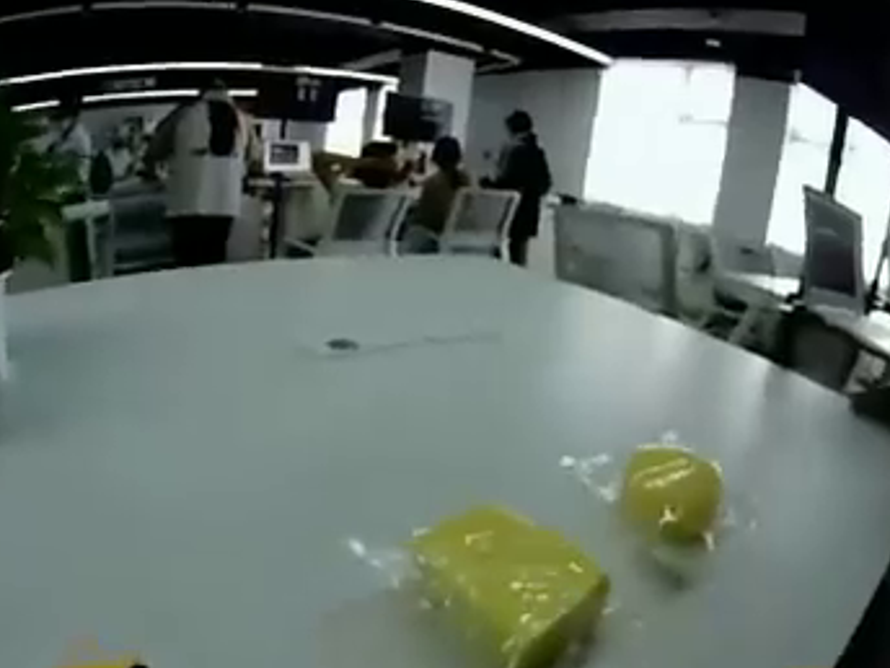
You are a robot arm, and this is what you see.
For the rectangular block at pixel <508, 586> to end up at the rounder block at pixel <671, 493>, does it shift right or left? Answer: right
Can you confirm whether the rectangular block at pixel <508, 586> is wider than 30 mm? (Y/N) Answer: Y.
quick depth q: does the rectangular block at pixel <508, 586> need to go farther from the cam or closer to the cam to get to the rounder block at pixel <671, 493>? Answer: farther
